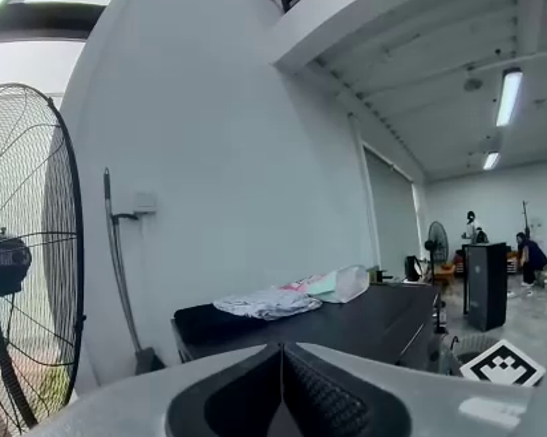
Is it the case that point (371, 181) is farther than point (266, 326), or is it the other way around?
point (371, 181)

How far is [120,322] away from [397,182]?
4.20 meters

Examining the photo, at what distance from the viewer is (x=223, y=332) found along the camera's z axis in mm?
368

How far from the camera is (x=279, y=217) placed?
1.14 metres

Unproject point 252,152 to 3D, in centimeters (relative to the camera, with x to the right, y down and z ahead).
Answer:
(-11.5, -37.0, 110.3)

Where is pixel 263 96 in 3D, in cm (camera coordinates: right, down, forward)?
(-7.0, -80.9, 124.6)

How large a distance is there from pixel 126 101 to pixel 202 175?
0.47 meters

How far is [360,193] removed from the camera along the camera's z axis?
75.33 inches

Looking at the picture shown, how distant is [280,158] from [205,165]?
1.648 feet

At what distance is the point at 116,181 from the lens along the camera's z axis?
2.136 ft

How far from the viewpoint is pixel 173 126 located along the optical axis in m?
0.83

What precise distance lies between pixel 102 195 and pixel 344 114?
2.23 metres

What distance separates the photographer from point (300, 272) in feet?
3.84

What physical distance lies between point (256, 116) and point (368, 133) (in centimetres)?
189.9

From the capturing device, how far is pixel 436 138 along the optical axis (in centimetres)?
284.3

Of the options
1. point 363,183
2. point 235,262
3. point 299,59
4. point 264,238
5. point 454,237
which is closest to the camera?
point 235,262

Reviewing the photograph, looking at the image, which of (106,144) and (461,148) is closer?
(106,144)

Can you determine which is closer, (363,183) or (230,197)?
(230,197)

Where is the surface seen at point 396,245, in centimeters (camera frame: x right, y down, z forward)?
(194.6, 38.4, 284.0)

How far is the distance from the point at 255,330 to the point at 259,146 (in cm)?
100.4

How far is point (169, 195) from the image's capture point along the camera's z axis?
77.7cm

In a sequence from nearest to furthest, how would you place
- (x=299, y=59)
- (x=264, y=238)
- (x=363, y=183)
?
(x=264, y=238) < (x=299, y=59) < (x=363, y=183)

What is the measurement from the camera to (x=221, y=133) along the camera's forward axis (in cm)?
99.0
